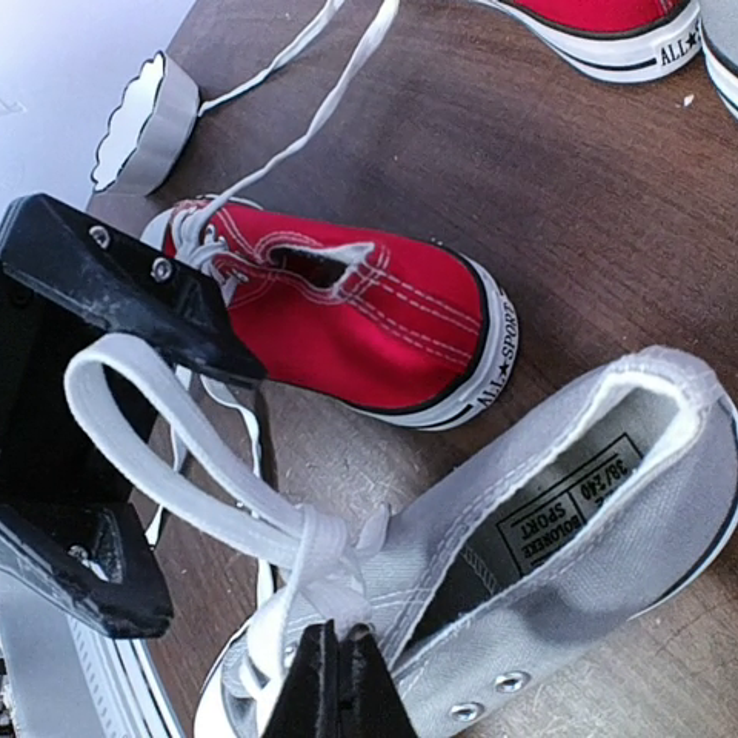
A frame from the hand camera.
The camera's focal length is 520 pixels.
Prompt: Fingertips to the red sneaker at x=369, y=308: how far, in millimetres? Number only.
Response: 80

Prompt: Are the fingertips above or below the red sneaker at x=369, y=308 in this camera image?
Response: below

